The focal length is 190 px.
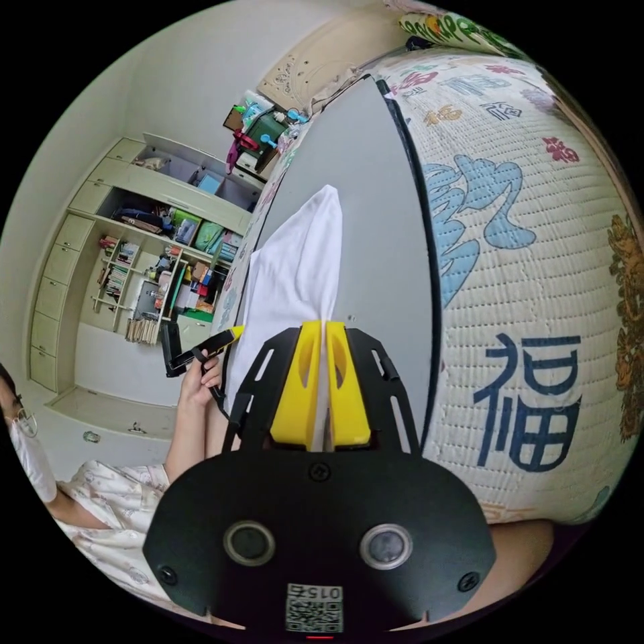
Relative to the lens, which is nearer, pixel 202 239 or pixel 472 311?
pixel 472 311

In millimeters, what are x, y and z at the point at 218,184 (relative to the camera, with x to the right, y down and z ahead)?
(-1720, -2335, 2327)

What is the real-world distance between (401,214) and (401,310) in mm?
111

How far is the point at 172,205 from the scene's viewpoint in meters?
1.86

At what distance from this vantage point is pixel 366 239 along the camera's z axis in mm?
208

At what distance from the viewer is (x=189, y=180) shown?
2.05 m

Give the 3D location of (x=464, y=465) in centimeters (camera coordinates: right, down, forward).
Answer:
(11.1, 10.9, 9.7)

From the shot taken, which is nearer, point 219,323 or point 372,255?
point 372,255

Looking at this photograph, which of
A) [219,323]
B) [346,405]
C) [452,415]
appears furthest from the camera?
[219,323]

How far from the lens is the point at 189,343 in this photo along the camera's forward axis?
2219 mm

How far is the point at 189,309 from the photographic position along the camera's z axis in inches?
97.35

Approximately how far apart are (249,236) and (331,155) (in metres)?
0.58

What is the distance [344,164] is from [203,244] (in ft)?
9.41

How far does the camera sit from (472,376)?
0.12m

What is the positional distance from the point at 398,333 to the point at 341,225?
179mm

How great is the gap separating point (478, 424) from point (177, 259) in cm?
302.8

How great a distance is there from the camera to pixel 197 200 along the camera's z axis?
6.792 feet

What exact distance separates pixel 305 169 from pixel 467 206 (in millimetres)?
521

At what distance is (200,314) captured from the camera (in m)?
2.50

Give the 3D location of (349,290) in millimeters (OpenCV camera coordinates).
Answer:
(31, -40, 211)

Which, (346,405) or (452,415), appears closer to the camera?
(346,405)

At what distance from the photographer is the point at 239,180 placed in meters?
2.33

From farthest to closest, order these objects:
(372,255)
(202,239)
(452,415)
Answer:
(202,239) > (372,255) > (452,415)
